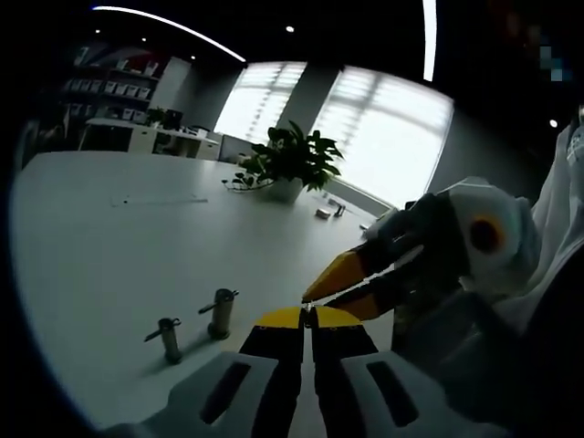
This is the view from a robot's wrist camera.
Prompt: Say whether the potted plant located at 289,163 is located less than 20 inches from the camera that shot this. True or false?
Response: False.

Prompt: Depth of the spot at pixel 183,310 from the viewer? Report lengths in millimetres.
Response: About 184 millimetres.

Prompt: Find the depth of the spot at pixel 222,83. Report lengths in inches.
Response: About 135.4 inches.

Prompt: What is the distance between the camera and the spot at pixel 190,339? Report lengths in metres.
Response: About 0.154 metres.

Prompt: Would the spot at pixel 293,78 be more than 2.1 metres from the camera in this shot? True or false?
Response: True.

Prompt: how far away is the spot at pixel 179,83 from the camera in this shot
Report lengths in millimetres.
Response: About 3236 millimetres.

